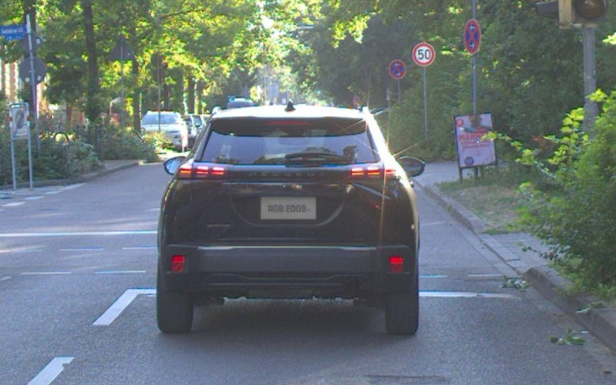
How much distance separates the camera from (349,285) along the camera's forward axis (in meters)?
15.7

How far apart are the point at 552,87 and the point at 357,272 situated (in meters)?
23.1

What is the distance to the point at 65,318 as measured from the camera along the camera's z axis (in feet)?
61.1

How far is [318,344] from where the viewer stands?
16.5 meters

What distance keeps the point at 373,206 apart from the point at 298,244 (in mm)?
543

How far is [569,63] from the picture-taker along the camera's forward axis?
36998 millimetres

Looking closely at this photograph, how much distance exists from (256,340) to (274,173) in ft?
5.11

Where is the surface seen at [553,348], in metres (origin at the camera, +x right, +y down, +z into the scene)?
(1.63, 1.03, 16.43)

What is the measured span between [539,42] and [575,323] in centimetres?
1870

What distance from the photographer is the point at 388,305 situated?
16285mm

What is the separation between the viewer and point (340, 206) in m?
15.8

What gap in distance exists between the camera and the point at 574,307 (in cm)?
1901

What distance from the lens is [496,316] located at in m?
19.1

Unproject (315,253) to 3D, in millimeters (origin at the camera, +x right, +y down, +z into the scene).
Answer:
(48, 381, 15678)

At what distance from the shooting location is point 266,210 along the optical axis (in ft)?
51.4

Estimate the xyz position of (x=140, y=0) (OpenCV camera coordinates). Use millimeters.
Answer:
(-4973, -5660, 73438)
